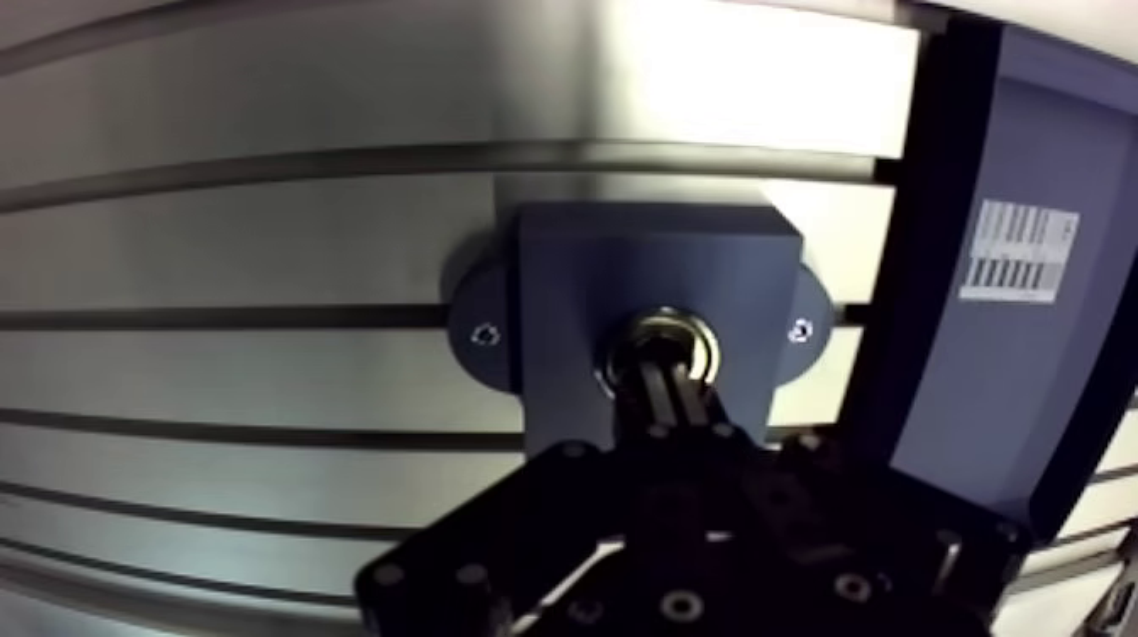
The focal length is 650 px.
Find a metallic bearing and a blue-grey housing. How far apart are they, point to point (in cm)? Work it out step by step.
Metallic bearing: pixel (698, 334), depth ≈ 17.0 cm
Blue-grey housing: pixel (559, 288), depth ≈ 16.6 cm
Gap in the image plane ≈ 3.9 cm
Depth gap = 17.0 − 16.6 = 0.4 cm
Total distance = √(gap in the image plane² + depth gap²) = √(3.9² + 0.4²) = 3.9 cm
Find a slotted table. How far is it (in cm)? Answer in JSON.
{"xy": [254, 204], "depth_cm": 17.9}
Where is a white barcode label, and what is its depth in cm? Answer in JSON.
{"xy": [1016, 251], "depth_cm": 17.9}
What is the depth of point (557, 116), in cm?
16.8
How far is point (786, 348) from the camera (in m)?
0.192
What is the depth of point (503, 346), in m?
0.192
